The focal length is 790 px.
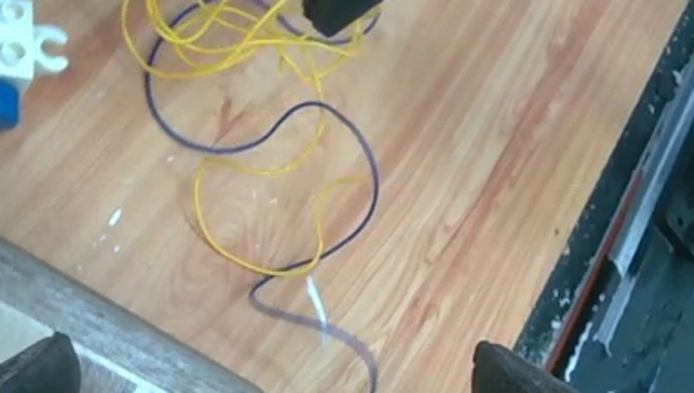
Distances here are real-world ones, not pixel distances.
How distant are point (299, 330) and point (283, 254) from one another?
37 mm

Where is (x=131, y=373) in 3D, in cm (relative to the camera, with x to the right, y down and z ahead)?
(-8.2, 6.8, 28.8)

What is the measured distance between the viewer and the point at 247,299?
352mm

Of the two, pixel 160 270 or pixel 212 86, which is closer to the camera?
pixel 160 270

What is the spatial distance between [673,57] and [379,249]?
32.2 centimetres

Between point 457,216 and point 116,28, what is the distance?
0.673 ft

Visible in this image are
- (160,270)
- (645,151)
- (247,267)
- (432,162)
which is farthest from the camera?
(645,151)

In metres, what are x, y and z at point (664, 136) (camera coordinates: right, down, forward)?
(0.217, -0.040, 0.566)

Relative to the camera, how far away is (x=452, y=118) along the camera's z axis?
0.453 meters

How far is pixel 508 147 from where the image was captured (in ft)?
1.557

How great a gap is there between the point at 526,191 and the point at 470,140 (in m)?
0.049

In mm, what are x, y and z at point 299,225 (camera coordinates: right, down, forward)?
(-23, 15, 378)

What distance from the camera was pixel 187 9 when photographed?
1.208 ft

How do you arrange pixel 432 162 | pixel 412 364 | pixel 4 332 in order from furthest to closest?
pixel 432 162 > pixel 412 364 > pixel 4 332

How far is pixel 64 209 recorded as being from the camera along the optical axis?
1.026 feet

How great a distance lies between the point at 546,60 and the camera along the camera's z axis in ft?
1.683

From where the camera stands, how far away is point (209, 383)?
306 mm

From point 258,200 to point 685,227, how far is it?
12.55 inches

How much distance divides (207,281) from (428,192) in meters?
0.143

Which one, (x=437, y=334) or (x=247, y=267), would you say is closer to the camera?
(x=247, y=267)

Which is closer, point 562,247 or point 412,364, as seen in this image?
point 412,364

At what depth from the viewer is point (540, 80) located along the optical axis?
19.89 inches

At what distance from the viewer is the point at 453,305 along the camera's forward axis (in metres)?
0.423
